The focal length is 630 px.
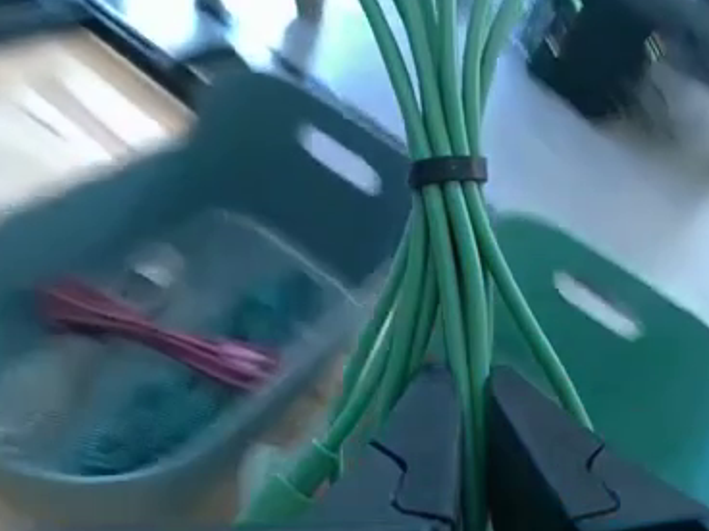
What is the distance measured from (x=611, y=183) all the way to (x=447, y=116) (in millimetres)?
2585

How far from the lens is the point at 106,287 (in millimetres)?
403

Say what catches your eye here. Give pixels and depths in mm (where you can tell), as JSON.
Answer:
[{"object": "black tie", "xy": [446, 170]}, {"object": "stretch", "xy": [455, 351], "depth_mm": 97}]

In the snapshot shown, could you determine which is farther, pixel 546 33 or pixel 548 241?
pixel 546 33

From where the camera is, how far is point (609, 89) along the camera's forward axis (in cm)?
264.8

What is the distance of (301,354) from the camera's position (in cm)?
27.5

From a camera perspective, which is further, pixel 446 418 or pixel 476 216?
pixel 476 216

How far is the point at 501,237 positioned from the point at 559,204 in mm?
1993

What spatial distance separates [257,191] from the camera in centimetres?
46.6

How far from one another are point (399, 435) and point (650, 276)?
90.01 inches

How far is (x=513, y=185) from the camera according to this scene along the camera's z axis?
2.25 metres

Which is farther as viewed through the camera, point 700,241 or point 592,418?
point 700,241

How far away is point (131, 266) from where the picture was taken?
1.374ft

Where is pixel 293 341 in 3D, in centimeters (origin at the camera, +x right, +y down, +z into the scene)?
(-3.9, 5.1, 42.0)

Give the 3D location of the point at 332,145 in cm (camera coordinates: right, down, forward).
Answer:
(-1.3, -8.0, 42.3)

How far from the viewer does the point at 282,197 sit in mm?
462

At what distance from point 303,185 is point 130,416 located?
0.19m

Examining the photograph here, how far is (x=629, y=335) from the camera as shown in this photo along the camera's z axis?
1.266 feet
